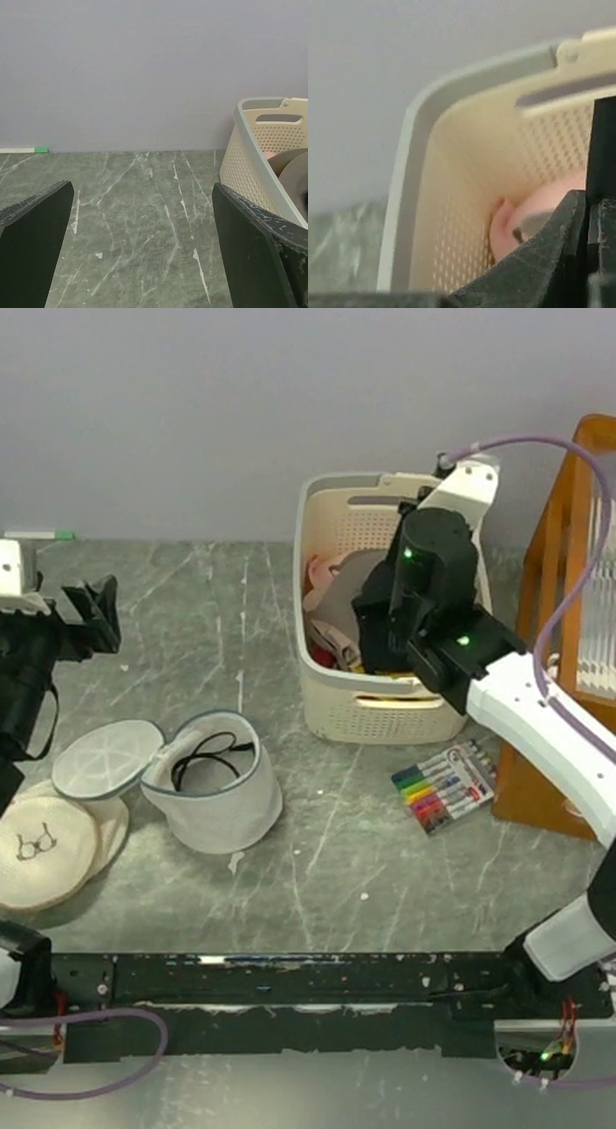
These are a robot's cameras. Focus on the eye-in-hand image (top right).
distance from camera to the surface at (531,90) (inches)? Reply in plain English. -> The surface at (531,90) has a depth from the camera of 17.0in.
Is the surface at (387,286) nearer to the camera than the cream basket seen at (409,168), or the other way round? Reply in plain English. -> Of the cream basket seen at (409,168) and the surface at (387,286), nearest the camera position is the surface at (387,286).
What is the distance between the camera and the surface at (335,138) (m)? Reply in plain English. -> Seen from the camera, the surface at (335,138) lies at a depth of 0.584m.
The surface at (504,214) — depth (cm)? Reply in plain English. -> The surface at (504,214) has a depth from the camera of 50.4cm.
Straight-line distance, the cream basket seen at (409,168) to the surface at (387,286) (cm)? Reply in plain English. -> Going straight from the cream basket seen at (409,168) to the surface at (387,286) covers 8.9cm.
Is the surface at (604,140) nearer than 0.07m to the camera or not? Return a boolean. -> False
